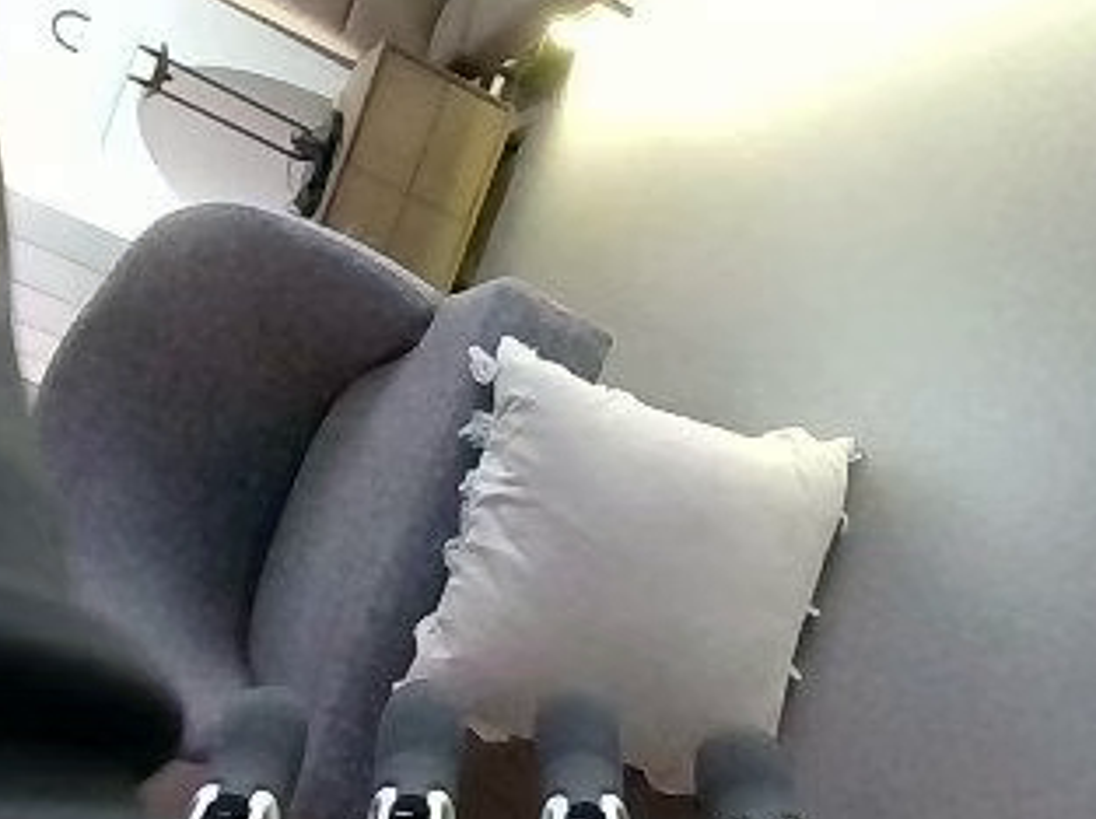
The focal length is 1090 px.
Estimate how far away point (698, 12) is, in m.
2.021
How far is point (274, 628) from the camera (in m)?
1.400
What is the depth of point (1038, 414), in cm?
101.3
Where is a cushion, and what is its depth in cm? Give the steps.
Location: (635, 558)
Endpoints: (464, 527), (799, 629)
Span in pixels = √((799 − 464)² + (629 − 527)²) = 350 px
Physical span ≈ 35.4 cm
Distance = focal length × physical span / span in pixels = 1090 × 35.4 / 350 = 110.2 cm
